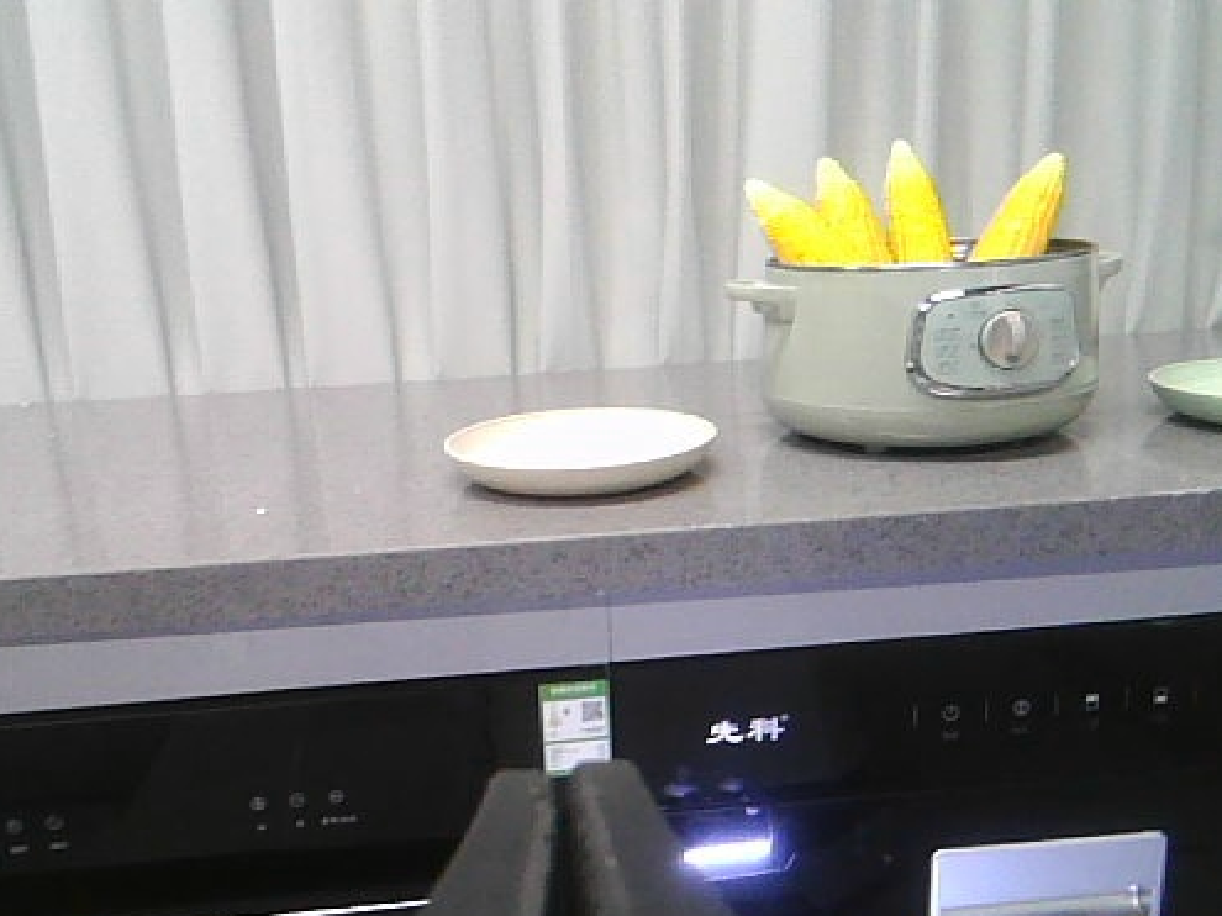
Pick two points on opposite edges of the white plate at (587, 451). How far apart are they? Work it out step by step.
True size ≈ 19.0 cm
Edge pixels: (445, 451), (704, 451)
Size in the image = 704 - 445 = 259 px
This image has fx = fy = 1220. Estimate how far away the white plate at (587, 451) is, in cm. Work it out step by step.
Distance from the camera = focal length · true size / size in the image = 1220 · 19.0 / 259 = 89.5 cm
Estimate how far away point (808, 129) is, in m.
1.273
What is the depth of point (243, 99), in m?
1.245
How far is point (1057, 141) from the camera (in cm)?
131.0
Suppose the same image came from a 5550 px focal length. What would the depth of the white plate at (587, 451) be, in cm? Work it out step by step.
Distance from the camera = focal length · true size / size in the image = 5550 · 19.0 / 259 = 407.1 cm
